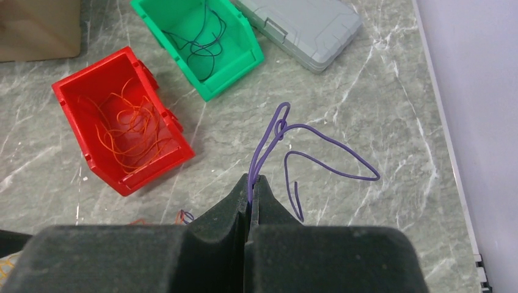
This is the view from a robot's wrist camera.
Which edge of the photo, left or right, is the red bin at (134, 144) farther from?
right
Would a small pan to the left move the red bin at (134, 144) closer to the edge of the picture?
no
